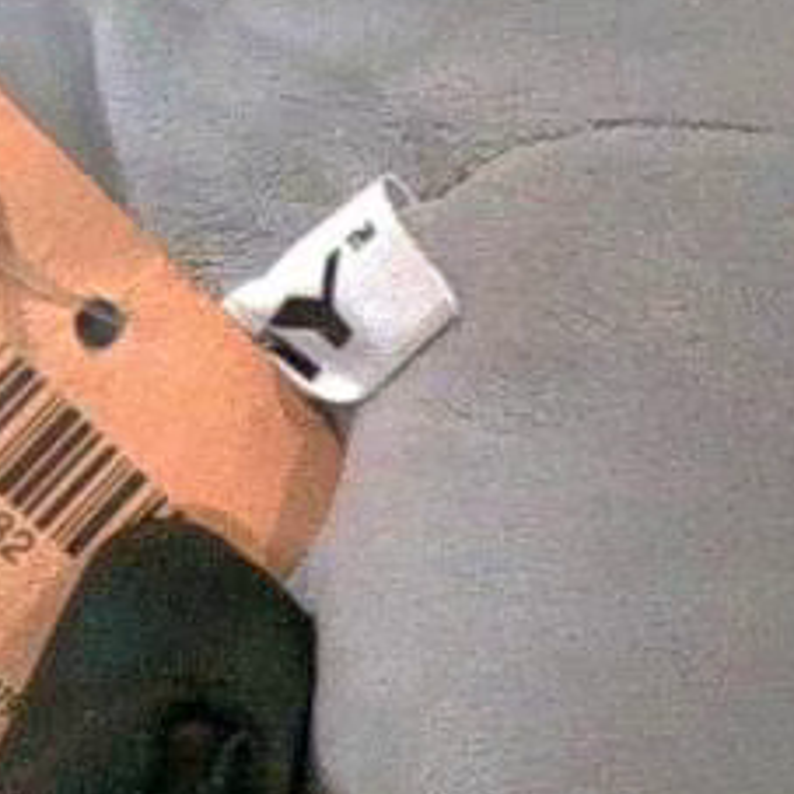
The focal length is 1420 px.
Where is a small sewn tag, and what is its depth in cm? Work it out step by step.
Position in the image: (351, 302)
Edge pixels: (279, 362), (421, 248)
Span in pixels = sqrt((421 - 279)**2 + (362 - 248)**2) = 182 px
Actual span ~ 1.3 cm
Distance from the camera = focal length * actual span / span in pixels = 1420 * 1.3 / 182 = 10.1 cm
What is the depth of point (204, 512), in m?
0.097
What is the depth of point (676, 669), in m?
0.090
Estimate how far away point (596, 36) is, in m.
0.098
